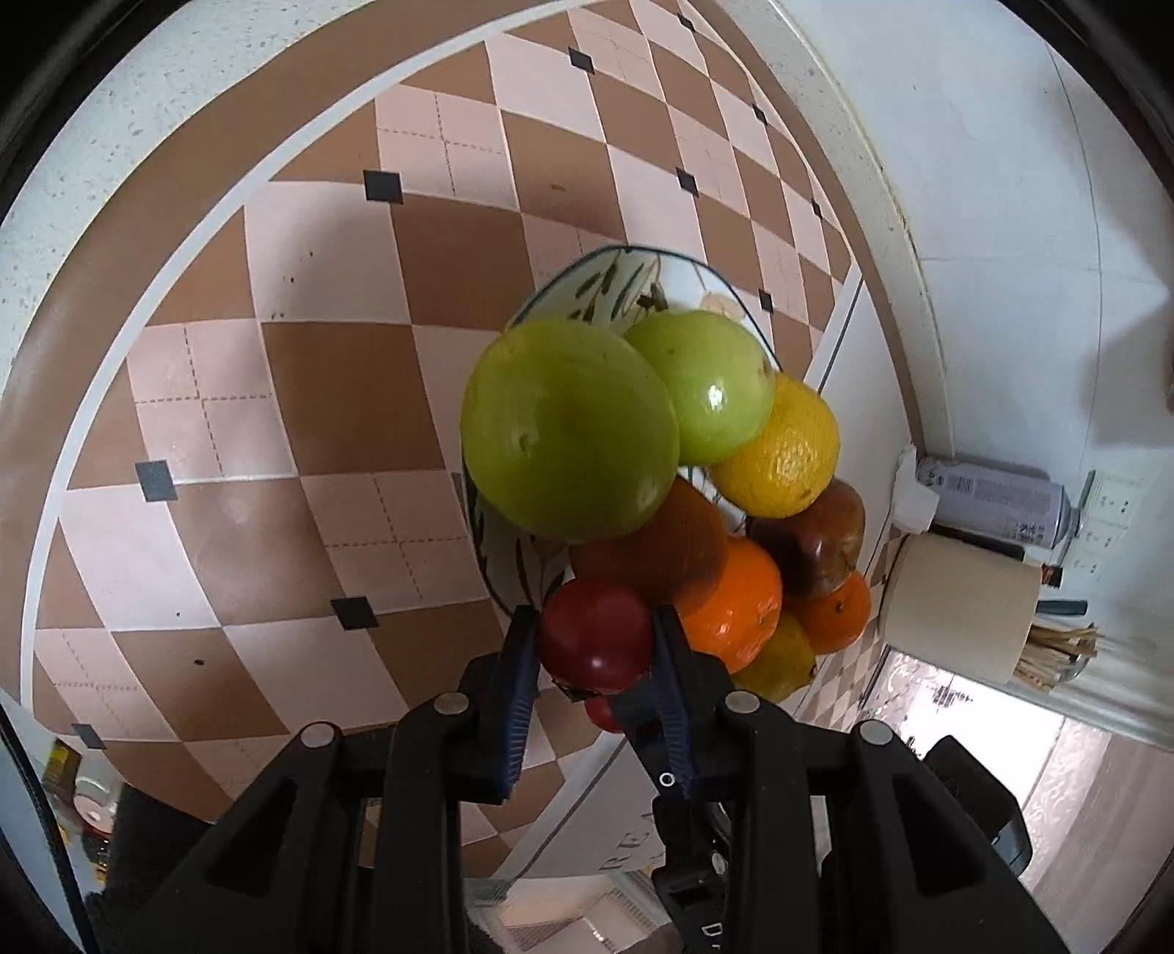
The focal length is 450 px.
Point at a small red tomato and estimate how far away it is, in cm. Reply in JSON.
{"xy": [596, 637], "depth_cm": 10.9}
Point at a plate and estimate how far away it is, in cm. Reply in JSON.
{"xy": [514, 558], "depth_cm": 14.8}
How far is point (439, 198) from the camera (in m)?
0.124
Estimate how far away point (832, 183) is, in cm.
25.5
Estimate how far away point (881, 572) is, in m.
0.435
